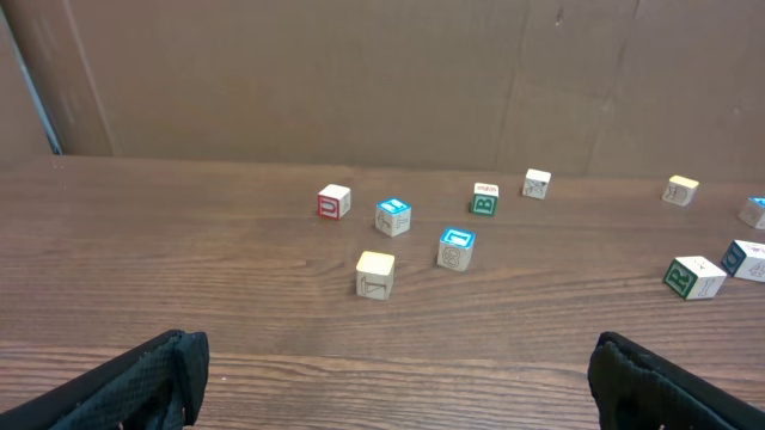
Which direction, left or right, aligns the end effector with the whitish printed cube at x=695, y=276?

right

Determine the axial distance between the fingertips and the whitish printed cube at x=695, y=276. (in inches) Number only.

8.9

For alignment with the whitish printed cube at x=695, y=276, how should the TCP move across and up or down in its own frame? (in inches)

11.5 right, 5.4 down

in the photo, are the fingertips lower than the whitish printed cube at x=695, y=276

yes

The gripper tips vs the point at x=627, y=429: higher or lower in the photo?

higher

